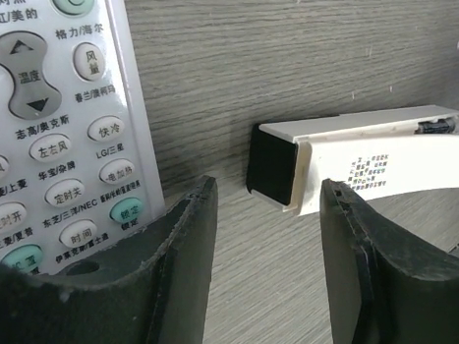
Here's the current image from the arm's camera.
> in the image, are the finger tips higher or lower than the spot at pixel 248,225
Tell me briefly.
In the image, the finger tips appear higher than the spot at pixel 248,225.
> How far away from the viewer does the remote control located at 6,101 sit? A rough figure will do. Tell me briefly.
8 cm from the camera.
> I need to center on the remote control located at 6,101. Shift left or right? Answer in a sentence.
For the remote control located at 6,101, it's left.
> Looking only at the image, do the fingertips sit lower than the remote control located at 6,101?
Yes.
